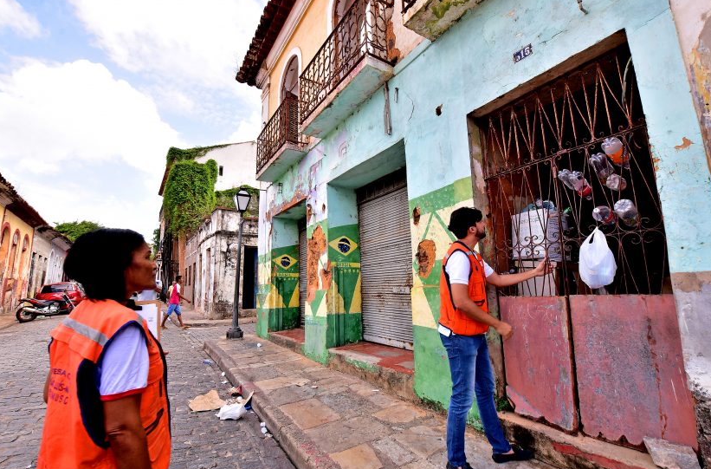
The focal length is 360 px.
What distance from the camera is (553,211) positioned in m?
3.19

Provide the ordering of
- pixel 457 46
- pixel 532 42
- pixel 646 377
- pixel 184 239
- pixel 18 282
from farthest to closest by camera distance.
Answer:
pixel 184 239
pixel 18 282
pixel 457 46
pixel 532 42
pixel 646 377

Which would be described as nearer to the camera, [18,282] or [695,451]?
[695,451]

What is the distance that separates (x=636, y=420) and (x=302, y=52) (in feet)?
25.8

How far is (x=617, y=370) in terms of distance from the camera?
8.47 ft

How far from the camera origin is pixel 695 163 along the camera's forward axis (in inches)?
85.9

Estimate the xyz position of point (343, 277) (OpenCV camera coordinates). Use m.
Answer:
(-0.22, 0.76, 6.19)

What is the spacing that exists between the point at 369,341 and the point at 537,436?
3.58 metres

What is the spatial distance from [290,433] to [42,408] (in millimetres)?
3367

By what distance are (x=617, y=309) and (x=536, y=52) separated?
218 cm

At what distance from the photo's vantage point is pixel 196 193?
944 inches

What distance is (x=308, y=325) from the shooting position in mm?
6494

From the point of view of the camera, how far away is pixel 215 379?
5768mm

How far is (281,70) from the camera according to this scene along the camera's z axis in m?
8.66

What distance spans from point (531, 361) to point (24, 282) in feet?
77.7

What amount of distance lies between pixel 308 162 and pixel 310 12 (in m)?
3.14

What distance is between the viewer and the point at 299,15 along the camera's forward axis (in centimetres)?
762

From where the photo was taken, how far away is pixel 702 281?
82.6 inches

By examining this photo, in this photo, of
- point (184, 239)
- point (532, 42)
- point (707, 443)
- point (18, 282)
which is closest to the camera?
point (707, 443)

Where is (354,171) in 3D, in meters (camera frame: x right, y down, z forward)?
(-0.02, -1.00, 5.65)

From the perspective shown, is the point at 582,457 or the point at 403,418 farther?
the point at 403,418

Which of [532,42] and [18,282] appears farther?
[18,282]

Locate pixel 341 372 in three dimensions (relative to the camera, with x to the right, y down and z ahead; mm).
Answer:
(-214, 2085, 5372)
